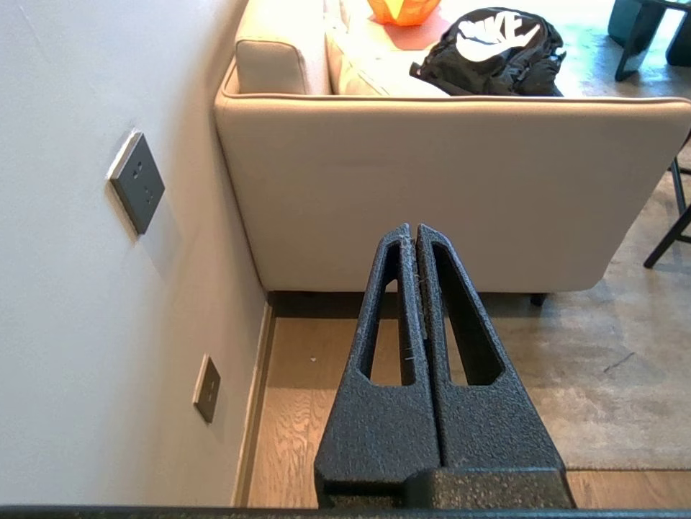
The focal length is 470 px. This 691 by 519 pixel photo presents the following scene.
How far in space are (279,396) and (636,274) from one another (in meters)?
1.091

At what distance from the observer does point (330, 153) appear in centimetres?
85.5

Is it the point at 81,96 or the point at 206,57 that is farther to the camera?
the point at 206,57

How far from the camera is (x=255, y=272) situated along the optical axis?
114.3 centimetres

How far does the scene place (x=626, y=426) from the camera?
3.497ft

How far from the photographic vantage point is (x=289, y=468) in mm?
1050

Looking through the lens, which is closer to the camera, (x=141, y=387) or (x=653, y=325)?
(x=141, y=387)

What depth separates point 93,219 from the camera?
46.3 cm

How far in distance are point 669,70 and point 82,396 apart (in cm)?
274.3

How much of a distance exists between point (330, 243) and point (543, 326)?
2.131ft

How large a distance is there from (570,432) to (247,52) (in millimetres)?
1048

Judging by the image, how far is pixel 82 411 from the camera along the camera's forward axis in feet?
1.447

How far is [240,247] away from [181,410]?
1.289 feet

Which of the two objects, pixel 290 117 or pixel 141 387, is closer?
pixel 141 387

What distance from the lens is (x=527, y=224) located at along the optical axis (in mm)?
973

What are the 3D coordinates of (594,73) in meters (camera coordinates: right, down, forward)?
(1.194, -0.891, 2.183)

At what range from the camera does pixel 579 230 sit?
3.224ft

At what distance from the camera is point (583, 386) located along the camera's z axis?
113.5 cm

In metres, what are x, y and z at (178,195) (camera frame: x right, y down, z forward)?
(-0.229, -0.088, 0.666)

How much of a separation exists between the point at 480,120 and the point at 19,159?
65.5cm

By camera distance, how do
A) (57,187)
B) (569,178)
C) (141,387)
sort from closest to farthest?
(57,187)
(141,387)
(569,178)

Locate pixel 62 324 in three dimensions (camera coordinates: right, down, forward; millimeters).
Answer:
(-241, 55, 414)

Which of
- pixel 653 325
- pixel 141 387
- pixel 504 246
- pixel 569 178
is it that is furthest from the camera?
pixel 653 325
